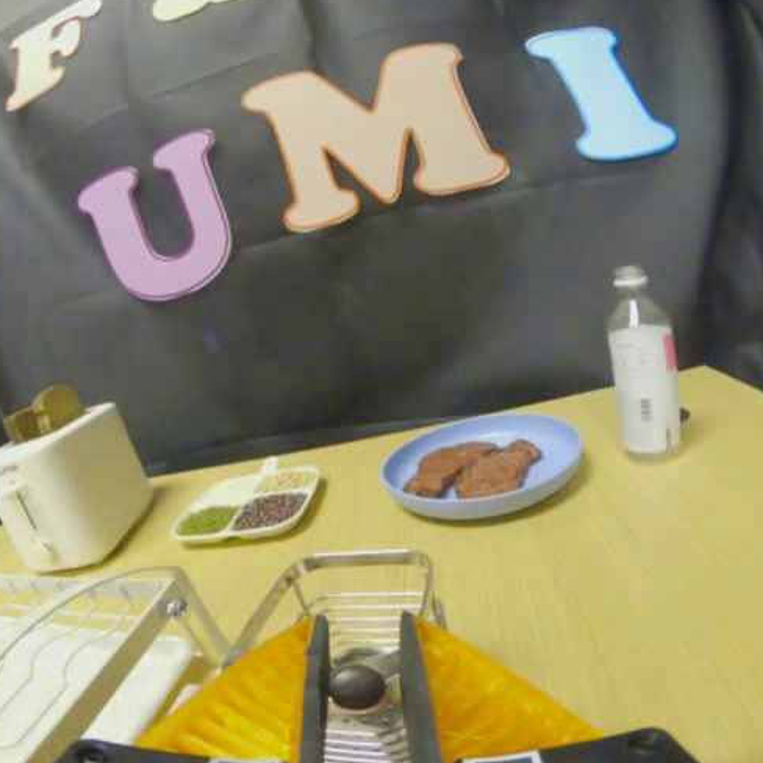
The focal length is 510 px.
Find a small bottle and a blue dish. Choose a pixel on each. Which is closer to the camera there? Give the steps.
Small bottle: pixel (641, 330), depth ≈ 38.1 cm
Blue dish: pixel (496, 429), depth ≈ 54.6 cm
Compare the depths: 38.1 < 54.6
Answer: small bottle
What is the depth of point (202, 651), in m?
0.306
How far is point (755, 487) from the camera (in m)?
0.323
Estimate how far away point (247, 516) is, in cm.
50.4
